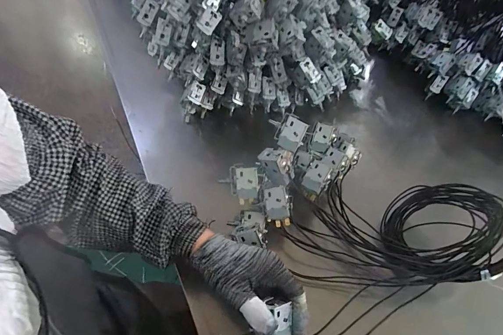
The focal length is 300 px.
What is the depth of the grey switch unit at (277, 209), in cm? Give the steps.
Edges: (279, 185), (279, 228)
Physical size: about 6.1 cm
Size in pixels = 228 - 185 = 43 px
Depth = focal length * physical size / size in pixels = 300 * 6.1 / 43 = 42.6 cm
